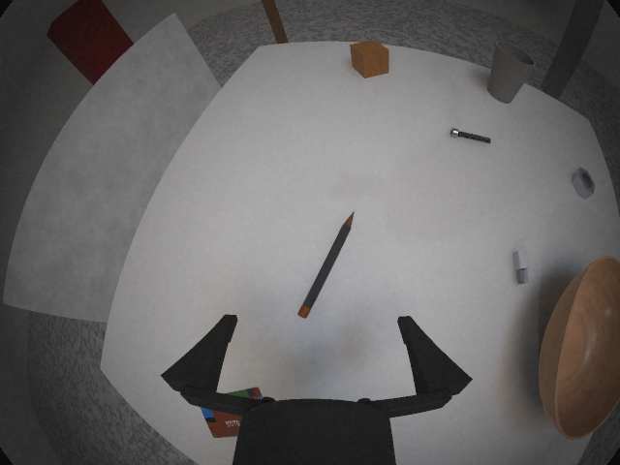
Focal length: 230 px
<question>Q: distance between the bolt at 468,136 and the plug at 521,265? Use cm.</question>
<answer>about 16.7 cm</answer>
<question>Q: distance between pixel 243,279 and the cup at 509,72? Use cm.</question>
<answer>about 45.1 cm</answer>
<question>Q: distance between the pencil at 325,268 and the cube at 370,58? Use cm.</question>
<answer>about 30.4 cm</answer>
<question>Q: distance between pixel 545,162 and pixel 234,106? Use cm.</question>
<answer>about 49.6 cm</answer>
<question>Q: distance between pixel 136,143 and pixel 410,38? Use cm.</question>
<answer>about 242.1 cm</answer>
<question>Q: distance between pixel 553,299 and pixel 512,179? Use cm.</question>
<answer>about 15.2 cm</answer>
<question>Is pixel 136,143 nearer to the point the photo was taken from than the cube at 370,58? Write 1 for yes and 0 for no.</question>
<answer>0</answer>
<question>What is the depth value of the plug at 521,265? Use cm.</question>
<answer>about 16.6 cm</answer>
